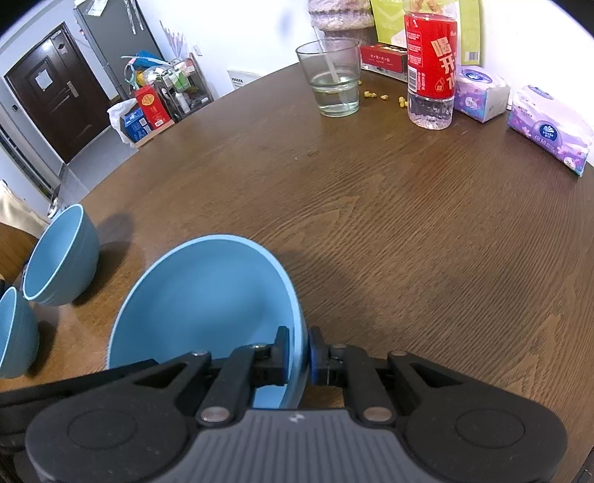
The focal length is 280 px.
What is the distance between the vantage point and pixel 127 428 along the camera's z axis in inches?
1.72

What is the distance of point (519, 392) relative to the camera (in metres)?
0.144

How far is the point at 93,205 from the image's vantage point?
0.412 m

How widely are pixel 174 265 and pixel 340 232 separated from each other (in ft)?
0.484

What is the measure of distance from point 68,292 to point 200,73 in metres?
1.868

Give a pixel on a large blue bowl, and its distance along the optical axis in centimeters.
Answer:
[208, 304], 19.1 centimeters

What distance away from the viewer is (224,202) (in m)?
0.310

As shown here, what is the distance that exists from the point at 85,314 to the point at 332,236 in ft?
1.048

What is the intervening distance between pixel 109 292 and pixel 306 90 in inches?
18.05

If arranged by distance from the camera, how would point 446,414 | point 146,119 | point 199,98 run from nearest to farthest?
1. point 446,414
2. point 146,119
3. point 199,98

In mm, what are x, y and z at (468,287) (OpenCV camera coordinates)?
(140, 16, 197)

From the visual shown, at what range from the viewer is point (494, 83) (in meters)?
0.249

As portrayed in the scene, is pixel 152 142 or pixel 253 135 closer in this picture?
pixel 253 135

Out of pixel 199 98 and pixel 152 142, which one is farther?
pixel 199 98

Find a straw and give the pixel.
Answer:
(329, 64)

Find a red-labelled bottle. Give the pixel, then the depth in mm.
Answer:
[430,70], 231 mm

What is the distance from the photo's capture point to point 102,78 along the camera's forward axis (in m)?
2.647

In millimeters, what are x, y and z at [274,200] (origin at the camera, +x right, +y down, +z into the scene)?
(-27, -72, 292)

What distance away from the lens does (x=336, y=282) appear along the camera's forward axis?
0.227 m

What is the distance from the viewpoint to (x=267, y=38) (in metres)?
0.727
